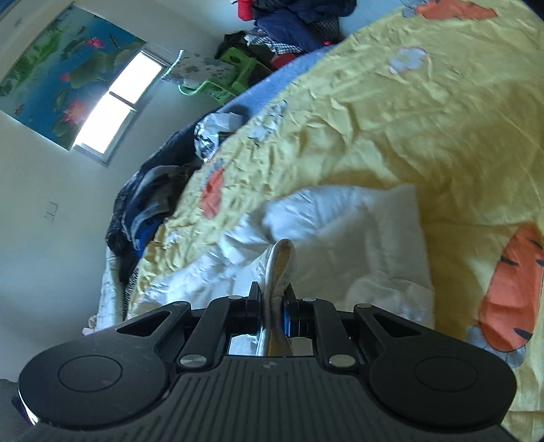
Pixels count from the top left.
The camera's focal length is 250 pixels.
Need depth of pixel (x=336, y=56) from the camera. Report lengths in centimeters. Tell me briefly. Pixel (x=336, y=56) has a depth from the camera of 37.0cm.
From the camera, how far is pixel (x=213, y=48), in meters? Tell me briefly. The depth of pixel (x=213, y=48) is 2.064m.
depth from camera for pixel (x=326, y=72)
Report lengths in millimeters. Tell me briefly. The distance from the camera to pixel (x=326, y=72) is 373mm.
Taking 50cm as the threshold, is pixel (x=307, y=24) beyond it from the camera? yes
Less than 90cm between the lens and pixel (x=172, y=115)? no
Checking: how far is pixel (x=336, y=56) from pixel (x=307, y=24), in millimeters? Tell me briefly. Straight-line distance, pixel (x=336, y=56) to pixel (x=307, y=24): 849mm.
